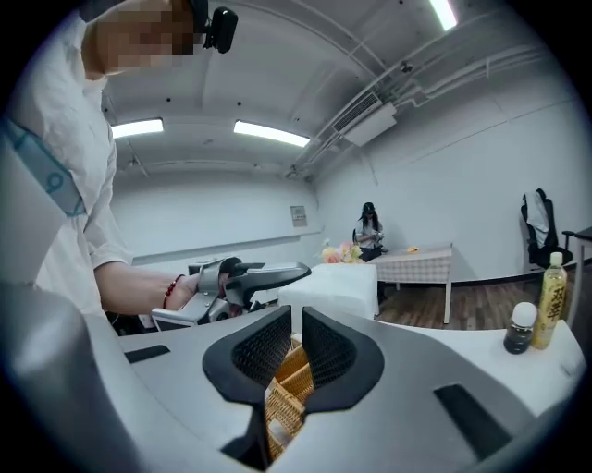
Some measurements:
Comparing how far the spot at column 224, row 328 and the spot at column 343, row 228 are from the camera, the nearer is the spot at column 224, row 328.
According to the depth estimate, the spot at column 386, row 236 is 2.40 m from the camera.
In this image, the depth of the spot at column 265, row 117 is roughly 1.96 m.
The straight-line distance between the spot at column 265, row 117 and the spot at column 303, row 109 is 0.71 m.
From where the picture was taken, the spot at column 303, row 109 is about 1.97 m away.
